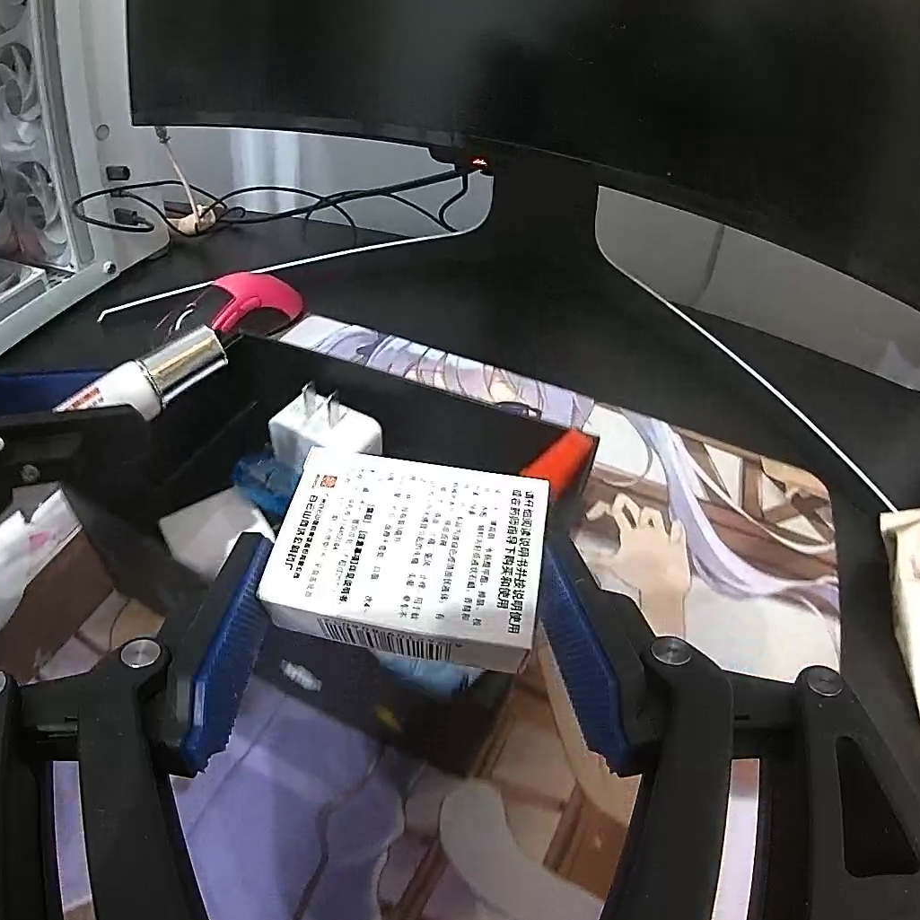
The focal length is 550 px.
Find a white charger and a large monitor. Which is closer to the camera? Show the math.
White charger: at (312, 422), depth ≈ 23.0 cm
Large monitor: at (746, 1), depth ≈ 16.7 cm
Compare the depths: 16.7 < 23.0
Closer to the camera: large monitor
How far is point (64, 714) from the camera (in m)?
0.064
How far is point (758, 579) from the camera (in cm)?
22.6
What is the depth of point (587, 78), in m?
0.231
